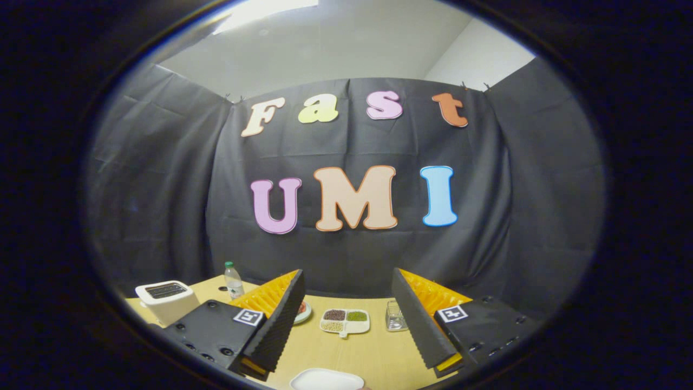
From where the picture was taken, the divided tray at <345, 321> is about 445 mm away.
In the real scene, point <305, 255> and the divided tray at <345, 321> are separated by 378 mm, point to point.
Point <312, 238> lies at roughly 730 mm from the camera.
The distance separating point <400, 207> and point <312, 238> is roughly 393 mm.
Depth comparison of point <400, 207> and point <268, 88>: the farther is point <268, 88>.
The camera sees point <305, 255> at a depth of 730 mm.
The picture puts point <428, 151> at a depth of 659 mm.
